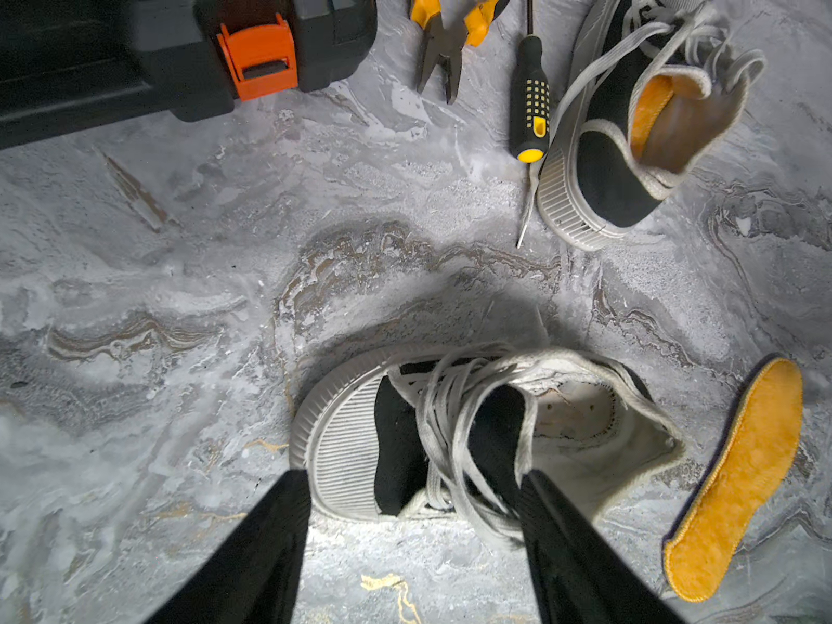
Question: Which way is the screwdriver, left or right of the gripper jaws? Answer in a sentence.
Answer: It's right for the screwdriver.

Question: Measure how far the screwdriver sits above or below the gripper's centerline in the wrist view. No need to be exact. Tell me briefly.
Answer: 10 cm up in the tool frame.

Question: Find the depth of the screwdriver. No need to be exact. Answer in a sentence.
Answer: The camera is 26 cm from the screwdriver.

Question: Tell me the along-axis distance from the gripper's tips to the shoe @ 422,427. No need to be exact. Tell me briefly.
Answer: Something like 7 cm.

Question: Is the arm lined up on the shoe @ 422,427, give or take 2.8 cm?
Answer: No.

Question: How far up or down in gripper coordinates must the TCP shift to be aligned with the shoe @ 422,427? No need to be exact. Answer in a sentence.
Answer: It's 5 cm down.

